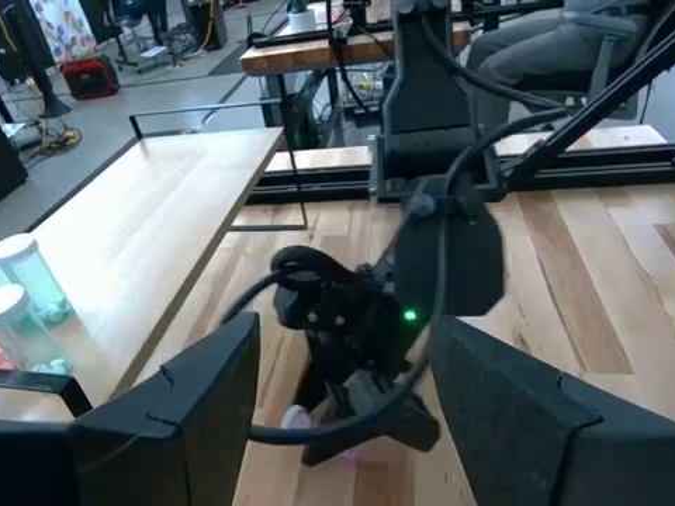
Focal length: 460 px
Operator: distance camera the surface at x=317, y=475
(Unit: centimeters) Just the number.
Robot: 34.1
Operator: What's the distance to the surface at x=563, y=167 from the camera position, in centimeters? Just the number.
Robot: 62.8
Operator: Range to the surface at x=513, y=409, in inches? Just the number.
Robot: 2.9
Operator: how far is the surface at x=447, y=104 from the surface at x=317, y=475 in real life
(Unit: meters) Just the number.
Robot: 0.293
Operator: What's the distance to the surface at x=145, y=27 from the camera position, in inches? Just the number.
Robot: 196.7
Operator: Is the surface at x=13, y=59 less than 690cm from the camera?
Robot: Yes
